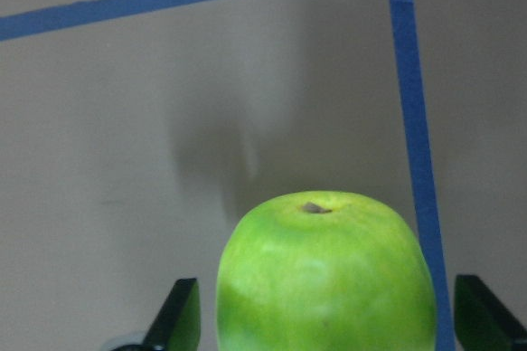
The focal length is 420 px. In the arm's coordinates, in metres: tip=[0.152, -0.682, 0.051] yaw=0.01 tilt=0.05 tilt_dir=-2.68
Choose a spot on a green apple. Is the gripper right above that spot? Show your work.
Green apple: at (324, 271)
Spot straight below the gripper: (324, 285)
Gap right in the image ≈ 0.000 m
Gap up in the image ≈ 0.010 m
Image right, in the arm's axes = (cos(yaw), sin(yaw)) = (cos(0.01), sin(0.01)) = (1.000, 0.010)
Image up, in the arm's axes = (-sin(yaw), cos(yaw)) = (-0.010, 1.000)
Move = gap right * image right + gap up * image up = 0.000 * (1.000, 0.010) + 0.010 * (-0.010, 1.000) = (0.000, 0.010) m
Target = tip + move = (0.152, -0.682) + (0.000, 0.010) = (0.152, -0.672) m
Distance to move = sqrt(0.000^2 + 0.010^2) = 0.010 m
Lined up (within 0.02 m)? 0.010 < 0.02, so yes
